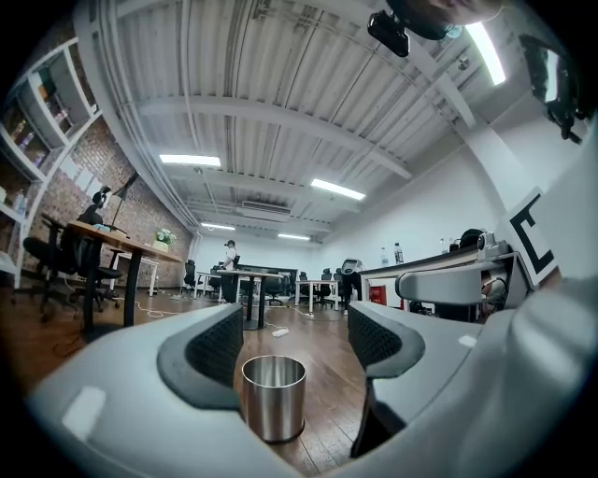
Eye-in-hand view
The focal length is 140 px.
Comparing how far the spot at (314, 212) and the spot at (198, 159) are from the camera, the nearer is the spot at (198, 159).
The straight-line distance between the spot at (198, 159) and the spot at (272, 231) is 4.15 metres.
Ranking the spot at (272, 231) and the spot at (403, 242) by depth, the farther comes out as the spot at (272, 231).
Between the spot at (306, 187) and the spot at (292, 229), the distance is 2.35 metres.
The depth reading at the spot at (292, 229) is 5.58 metres.
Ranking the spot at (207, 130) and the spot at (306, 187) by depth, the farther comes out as the spot at (306, 187).
